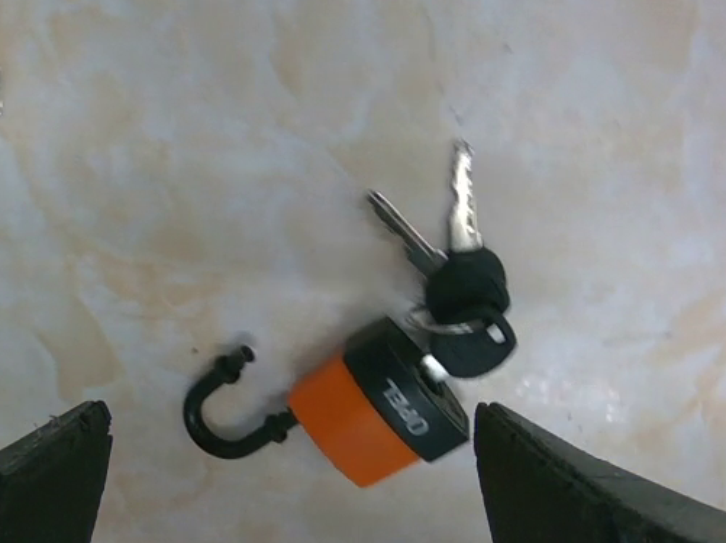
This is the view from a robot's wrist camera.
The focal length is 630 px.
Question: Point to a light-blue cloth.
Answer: There isn't a light-blue cloth in this view.

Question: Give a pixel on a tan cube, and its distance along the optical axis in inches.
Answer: I can't see the tan cube here.

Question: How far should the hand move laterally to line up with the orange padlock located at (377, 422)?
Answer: right by 1.0 inches

